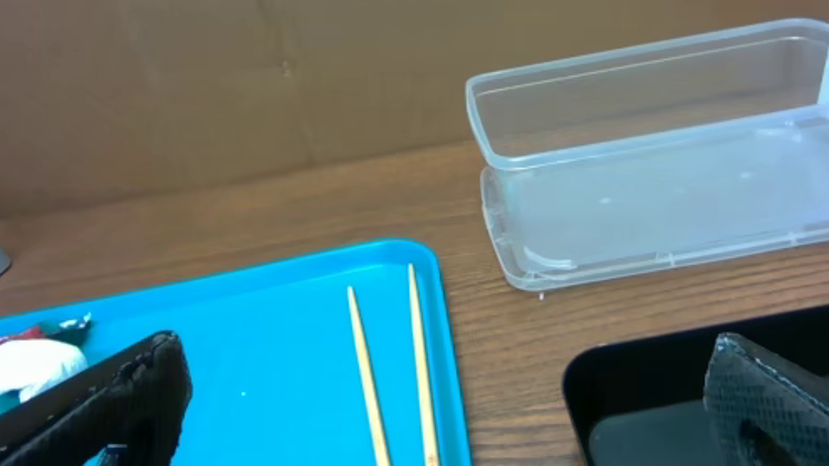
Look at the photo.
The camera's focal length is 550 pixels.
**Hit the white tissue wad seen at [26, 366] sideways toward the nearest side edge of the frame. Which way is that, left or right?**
Left.

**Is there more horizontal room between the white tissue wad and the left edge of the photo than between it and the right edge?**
No.

